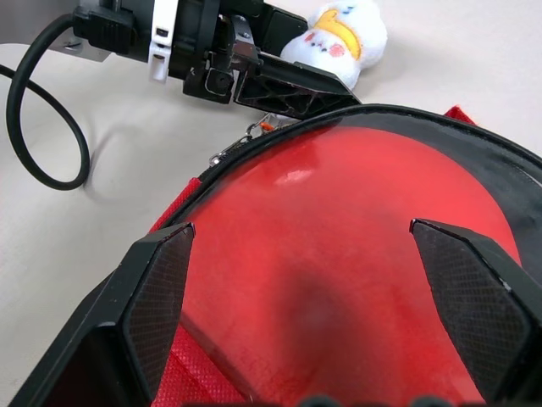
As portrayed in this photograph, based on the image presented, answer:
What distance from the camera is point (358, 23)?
0.685 feet

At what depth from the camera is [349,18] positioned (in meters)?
0.21

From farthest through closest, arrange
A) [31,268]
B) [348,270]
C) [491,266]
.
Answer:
[31,268], [348,270], [491,266]

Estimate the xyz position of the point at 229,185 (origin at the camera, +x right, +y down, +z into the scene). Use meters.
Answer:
(-0.018, -0.009, 0.163)

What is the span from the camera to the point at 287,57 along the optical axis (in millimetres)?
215

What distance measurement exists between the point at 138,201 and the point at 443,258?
181 mm

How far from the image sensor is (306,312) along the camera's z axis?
127mm

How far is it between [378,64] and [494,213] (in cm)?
16.8

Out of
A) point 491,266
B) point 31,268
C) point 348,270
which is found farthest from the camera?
point 31,268

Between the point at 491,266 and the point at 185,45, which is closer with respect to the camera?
the point at 491,266

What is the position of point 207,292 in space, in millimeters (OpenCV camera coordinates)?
(-24, 36, 134)

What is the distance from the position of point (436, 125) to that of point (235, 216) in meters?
0.12

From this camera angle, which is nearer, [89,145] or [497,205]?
[497,205]

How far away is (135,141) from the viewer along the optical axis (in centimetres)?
24.5

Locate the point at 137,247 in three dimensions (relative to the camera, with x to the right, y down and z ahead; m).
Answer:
(-0.031, 0.010, 0.079)

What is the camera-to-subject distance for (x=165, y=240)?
0.08 m

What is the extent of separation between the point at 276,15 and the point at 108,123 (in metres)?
0.15

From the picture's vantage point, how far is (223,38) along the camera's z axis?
0.579 feet

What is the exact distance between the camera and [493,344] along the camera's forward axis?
0.220ft

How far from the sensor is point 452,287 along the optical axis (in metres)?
0.08

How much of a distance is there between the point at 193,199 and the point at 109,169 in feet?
0.36
